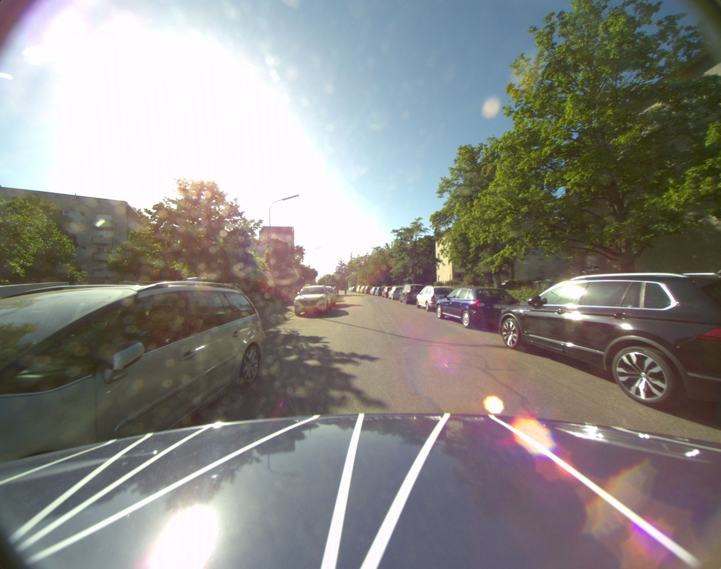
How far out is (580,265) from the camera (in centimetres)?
2130

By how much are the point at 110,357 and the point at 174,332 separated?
717mm

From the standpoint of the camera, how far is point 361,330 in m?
8.81

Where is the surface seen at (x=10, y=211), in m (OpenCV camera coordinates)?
(-20.97, -4.54, 15.11)

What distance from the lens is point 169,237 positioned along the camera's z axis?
42.8ft

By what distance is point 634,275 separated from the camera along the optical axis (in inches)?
670

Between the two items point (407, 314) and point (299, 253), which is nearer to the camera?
point (407, 314)

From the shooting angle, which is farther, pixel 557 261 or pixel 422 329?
pixel 557 261

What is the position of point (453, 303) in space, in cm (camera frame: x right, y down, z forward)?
(343, 60, 951)

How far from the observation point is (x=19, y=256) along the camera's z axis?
16866mm

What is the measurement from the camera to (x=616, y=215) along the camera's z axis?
1503 cm

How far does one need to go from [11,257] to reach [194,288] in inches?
353

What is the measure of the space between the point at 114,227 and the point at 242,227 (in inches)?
1852

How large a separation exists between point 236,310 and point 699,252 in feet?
74.0

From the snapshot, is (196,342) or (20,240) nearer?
(196,342)

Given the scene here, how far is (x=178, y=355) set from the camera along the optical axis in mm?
2639

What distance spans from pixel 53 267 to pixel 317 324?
2993 cm

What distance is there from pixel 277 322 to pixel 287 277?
1796 cm

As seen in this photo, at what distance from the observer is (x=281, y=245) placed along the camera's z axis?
29.2m

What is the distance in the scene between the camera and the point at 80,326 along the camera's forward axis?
2.07m

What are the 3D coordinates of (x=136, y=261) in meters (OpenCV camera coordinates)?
(-29.59, -3.45, 33.25)

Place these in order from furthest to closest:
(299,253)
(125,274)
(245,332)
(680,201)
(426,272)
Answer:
(426,272) → (125,274) → (299,253) → (680,201) → (245,332)

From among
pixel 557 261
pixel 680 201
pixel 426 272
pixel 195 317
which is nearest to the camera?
pixel 195 317
